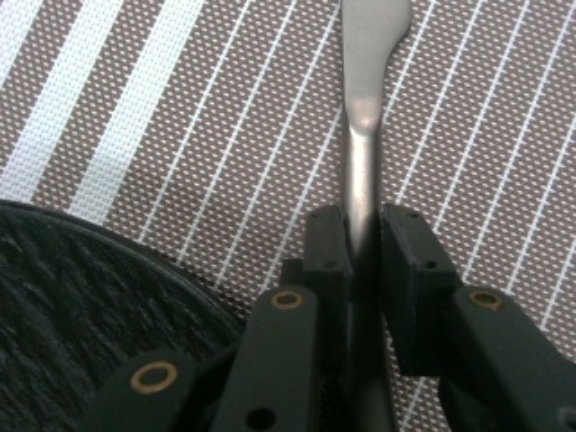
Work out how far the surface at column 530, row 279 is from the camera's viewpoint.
The camera is 10 centimeters from the surface at column 530, row 279.
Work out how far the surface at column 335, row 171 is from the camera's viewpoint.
The camera is 11 centimeters from the surface at column 335, row 171.
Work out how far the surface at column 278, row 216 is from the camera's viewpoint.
The camera is 11 centimeters from the surface at column 278, row 216.
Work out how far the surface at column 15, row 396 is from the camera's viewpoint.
The camera is 10 centimeters from the surface at column 15, row 396.
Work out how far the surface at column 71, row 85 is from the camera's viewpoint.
The camera is 12 centimeters from the surface at column 71, row 85.
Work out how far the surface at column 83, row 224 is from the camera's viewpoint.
The camera is 9 centimeters from the surface at column 83, row 224.
